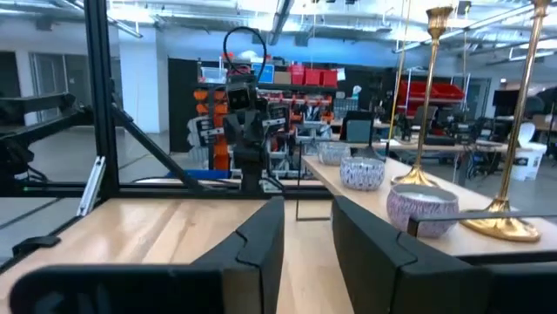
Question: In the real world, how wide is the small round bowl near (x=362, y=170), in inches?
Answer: 2.3 in

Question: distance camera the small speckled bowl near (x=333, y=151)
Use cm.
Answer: 51.4 cm

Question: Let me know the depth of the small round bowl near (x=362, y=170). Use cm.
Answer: 37.2 cm

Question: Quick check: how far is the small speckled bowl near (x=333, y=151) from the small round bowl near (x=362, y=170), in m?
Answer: 0.145 m

